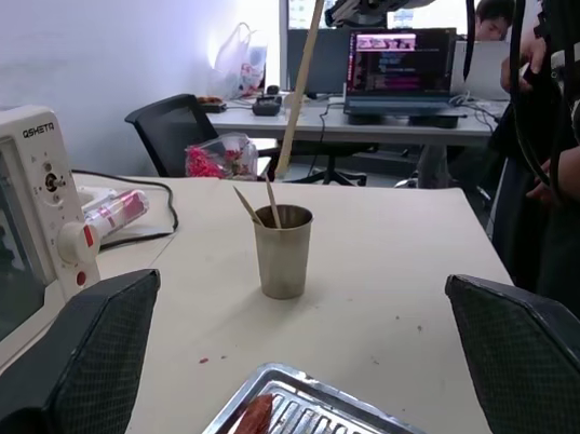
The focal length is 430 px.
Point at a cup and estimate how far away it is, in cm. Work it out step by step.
Location: (282, 247)
Opposite edges: (274, 298), (285, 205)
Apparent size = √((285 − 274)² + (298 − 205)²) = 94 px
Real size ≈ 9.8 cm
Depth = focal length × real size / apparent size = 430 × 9.8 / 94 = 44.8 cm
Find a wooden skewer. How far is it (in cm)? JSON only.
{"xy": [278, 221], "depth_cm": 43.9}
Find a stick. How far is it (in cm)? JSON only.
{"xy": [256, 218], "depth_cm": 42.2}
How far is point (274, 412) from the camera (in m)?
0.305
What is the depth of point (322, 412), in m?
0.305
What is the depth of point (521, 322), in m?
0.074
